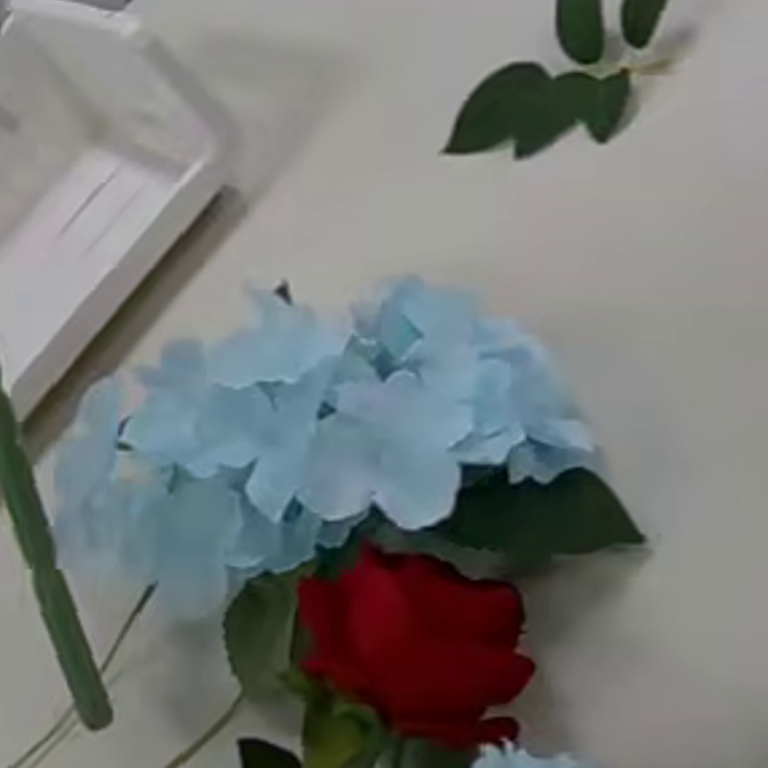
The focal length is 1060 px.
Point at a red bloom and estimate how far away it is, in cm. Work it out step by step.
Position in the image: (428, 648)
Edges: (302, 617), (531, 674)
Apparent size = √((531 − 302)² + (674 − 617)²) = 236 px
Physical size ≈ 8.7 cm
Depth = focal length × physical size / apparent size = 1060 × 8.7 / 236 = 39.1 cm
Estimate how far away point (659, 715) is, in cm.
37.0
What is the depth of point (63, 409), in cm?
70.0
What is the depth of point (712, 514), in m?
0.40
